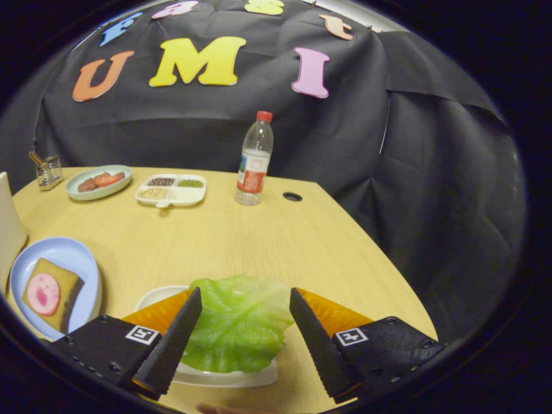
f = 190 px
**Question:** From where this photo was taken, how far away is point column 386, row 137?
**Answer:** The camera is 71.9 centimeters from point column 386, row 137.

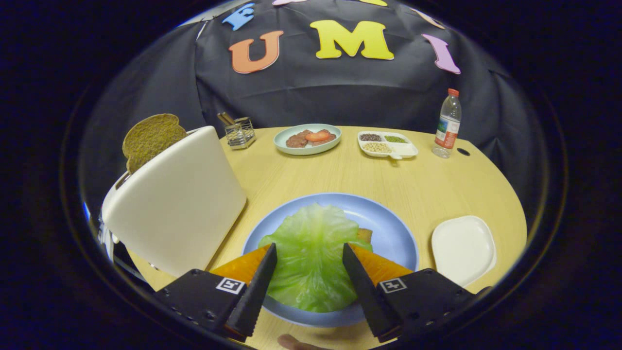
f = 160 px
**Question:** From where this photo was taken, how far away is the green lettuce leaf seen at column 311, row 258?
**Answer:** The camera is 13.5 centimeters from the green lettuce leaf seen at column 311, row 258.

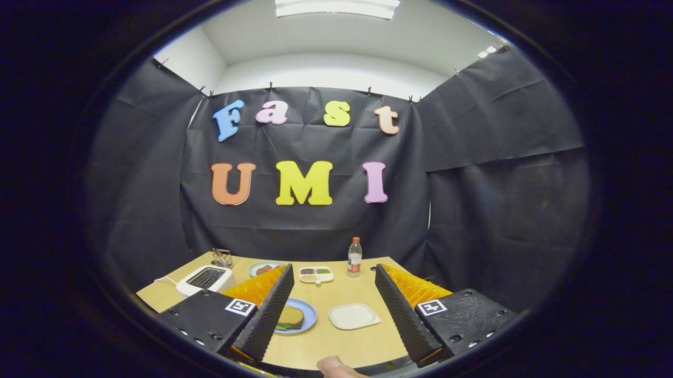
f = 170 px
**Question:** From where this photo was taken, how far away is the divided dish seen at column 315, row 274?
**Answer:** The camera is 70.4 centimeters from the divided dish seen at column 315, row 274.

